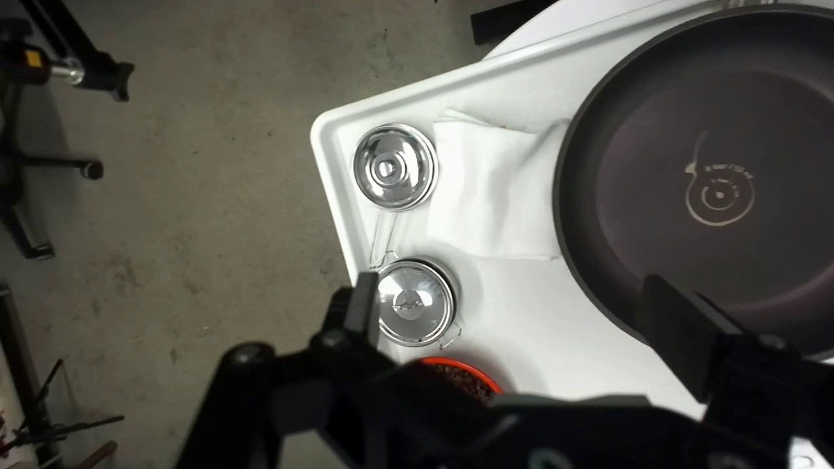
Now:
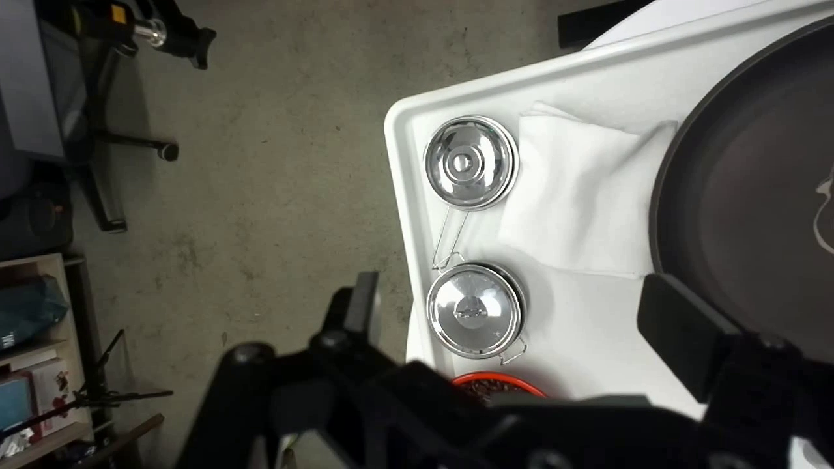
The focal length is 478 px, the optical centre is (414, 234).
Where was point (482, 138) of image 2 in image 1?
[403, 144]
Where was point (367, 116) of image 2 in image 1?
[299, 121]
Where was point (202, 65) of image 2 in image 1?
[123, 97]
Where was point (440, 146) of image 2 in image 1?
[366, 152]
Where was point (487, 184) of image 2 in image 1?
[412, 185]
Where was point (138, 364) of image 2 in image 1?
[82, 394]
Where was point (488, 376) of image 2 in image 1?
[432, 361]
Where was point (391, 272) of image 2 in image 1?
[338, 272]
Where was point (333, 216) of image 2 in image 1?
[274, 222]
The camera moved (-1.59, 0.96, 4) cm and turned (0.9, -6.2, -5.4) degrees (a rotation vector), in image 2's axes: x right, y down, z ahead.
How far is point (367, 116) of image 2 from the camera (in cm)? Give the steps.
In image 1: (299, 121)
Lens distortion: small
With the camera's turn undone = (299, 121) rotated by (-0.9, 6.2, 5.4) degrees = (363, 123)
Disparity in y = 123 - 116 = 7 px, too small to triangulate
Depth ≈ 143.8 cm
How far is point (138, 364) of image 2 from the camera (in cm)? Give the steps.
In image 1: (82, 394)
Lens distortion: small
With the camera's turn undone = (82, 394) rotated by (-0.9, 6.2, 5.4) degrees = (140, 364)
Disparity in x = 140 - 138 = 2 px, too small to triangulate
Depth ≈ 204.5 cm
